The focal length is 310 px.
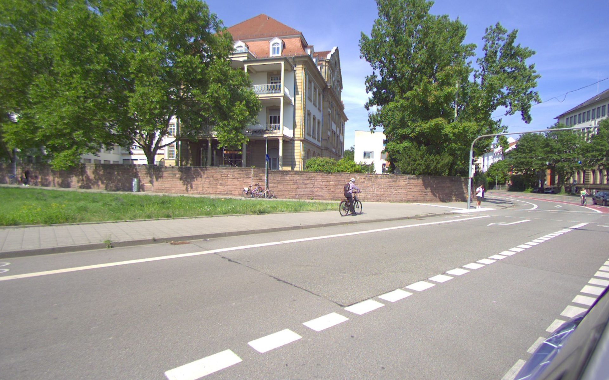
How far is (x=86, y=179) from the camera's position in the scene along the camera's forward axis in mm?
29635

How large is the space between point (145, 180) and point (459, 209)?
25126mm

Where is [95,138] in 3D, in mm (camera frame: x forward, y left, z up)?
(28303, 18415, 4128)

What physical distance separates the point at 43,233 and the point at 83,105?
800 inches

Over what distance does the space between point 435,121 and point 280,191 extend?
43.0 ft

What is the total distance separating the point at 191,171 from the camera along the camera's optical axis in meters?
26.1

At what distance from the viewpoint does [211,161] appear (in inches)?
1476

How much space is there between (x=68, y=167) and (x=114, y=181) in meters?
3.90

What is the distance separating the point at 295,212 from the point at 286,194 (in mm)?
10168

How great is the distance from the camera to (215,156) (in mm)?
37536

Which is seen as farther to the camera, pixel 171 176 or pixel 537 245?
pixel 171 176

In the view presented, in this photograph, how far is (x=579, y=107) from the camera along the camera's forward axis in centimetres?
7298

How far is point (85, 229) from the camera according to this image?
8747mm

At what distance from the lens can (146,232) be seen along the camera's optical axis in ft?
28.4

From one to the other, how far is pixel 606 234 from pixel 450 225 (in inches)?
188

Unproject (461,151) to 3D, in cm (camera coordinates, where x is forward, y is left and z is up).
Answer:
(2665, -1365, 282)

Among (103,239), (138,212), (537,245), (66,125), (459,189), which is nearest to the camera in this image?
(103,239)

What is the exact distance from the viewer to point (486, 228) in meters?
11.9

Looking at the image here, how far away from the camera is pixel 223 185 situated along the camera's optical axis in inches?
1002

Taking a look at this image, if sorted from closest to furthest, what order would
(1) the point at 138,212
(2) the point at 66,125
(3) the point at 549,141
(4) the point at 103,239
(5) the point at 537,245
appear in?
(4) the point at 103,239 < (5) the point at 537,245 < (1) the point at 138,212 < (2) the point at 66,125 < (3) the point at 549,141

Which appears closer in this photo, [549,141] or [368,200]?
[368,200]

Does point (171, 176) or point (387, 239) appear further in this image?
point (171, 176)

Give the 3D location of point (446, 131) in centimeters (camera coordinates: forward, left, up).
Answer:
(2496, -1159, 418)
